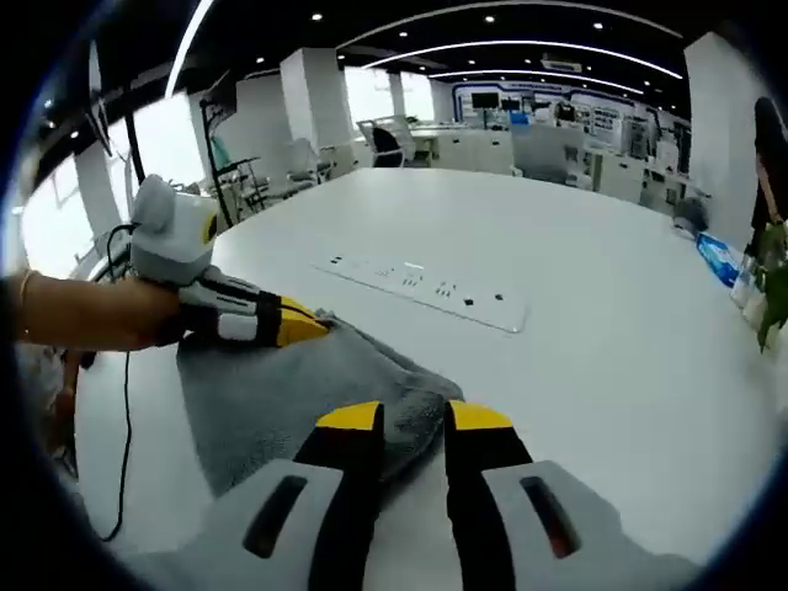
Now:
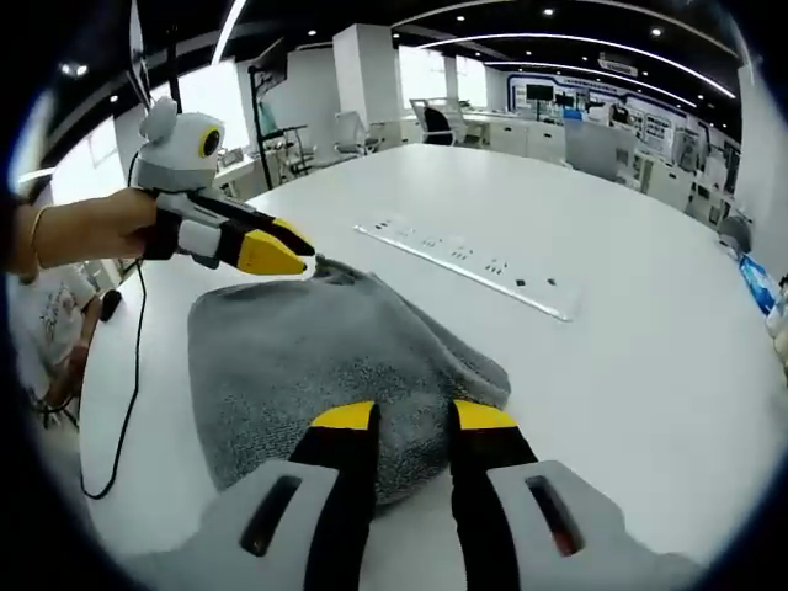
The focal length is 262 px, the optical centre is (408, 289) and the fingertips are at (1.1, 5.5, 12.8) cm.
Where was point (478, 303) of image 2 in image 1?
[430, 326]
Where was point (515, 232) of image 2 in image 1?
[462, 252]
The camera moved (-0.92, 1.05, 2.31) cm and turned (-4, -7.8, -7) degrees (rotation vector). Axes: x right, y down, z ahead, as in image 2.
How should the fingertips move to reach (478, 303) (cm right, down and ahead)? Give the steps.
Same point in image 1: (430, 326)
Lens distortion: too large to triangulate
Estimated depth ≈ 22.0 cm
Right of the camera = (x - centre x) * depth / focal length = (478 - 408) * 22.0 / 262 = 5.9 cm
Down from the camera = (y - centre y) * depth / focal length = (303 - 289) * 22.0 / 262 = 1.2 cm
From the fingertips = (right, down, depth) - fingertips = (5.9, 1.2, 22.0) - (1.1, 5.5, 12.8) = (4.8, -4.3, 9.2) cm
Between the fingers? no
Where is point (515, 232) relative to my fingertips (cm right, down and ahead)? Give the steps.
Same point in image 1: (462, 252)
Lens distortion: small
Corrected for the turn = (462, 252) rotated by (4, 7.8, 7) degrees = (507, 241)
Shift in y = 241 - 232 = 9 px, too small to triangulate
Estimated depth ≈ 31.1 cm
Right of the camera ≈ 13.7 cm
Down from the camera ≈ -7.4 cm
From the fingertips = (right, down, depth) - fingertips = (13.7, -7.4, 31.1) - (1.1, 5.5, 12.8) = (12.6, -12.9, 18.3) cm
Between the fingers? no
